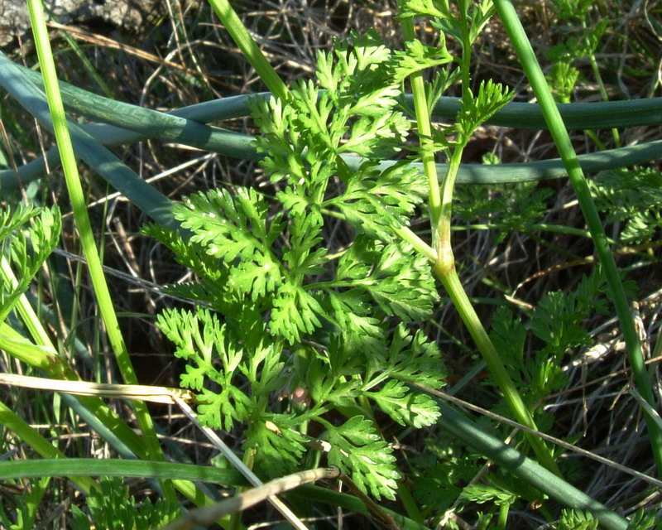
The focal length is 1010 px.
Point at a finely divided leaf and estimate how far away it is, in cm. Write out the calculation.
Pixel: (363, 456)
Edge pixels: (324, 421), (395, 498)
Apparent size = √((395 - 324)² + (498 - 421)²) = 105 px
Actual size ≈ 3.6 cm
Distance from the camera = focal length · actual size / apparent size = 1010 · 3.6 / 105 = 34.6 cm
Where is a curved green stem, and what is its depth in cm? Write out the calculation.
Pixel: (424, 132)
Edge pixels: (407, 18), (434, 233)
Apparent size = √((434 - 407)² + (233 - 18)²) = 217 px
Actual size ≈ 8.0 cm
Distance from the camera = focal length · actual size / apparent size = 1010 · 8.0 / 217 = 37.2 cm
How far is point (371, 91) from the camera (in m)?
0.358
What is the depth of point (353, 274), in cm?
35.6
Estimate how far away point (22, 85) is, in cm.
45.0
